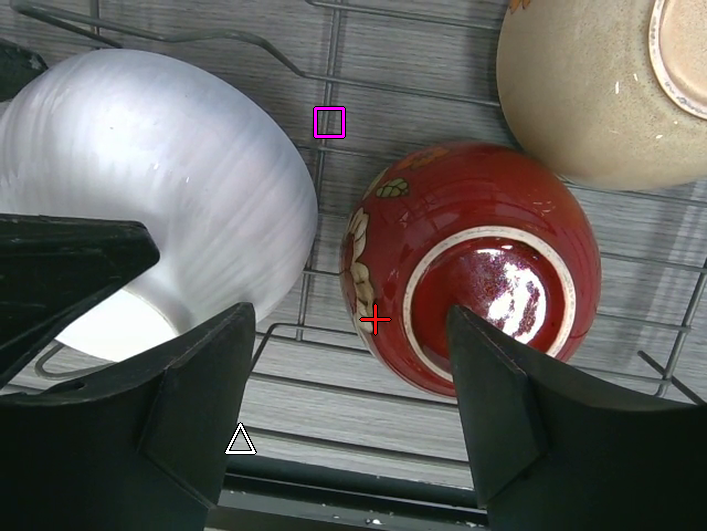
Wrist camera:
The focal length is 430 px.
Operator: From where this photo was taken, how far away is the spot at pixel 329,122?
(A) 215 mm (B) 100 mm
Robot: (A) 215 mm
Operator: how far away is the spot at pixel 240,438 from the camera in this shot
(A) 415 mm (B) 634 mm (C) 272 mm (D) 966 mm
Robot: (C) 272 mm
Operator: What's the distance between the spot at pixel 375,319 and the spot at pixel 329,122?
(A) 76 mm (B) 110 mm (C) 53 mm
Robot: (B) 110 mm
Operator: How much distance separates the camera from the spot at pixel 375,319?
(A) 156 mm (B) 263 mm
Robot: (A) 156 mm
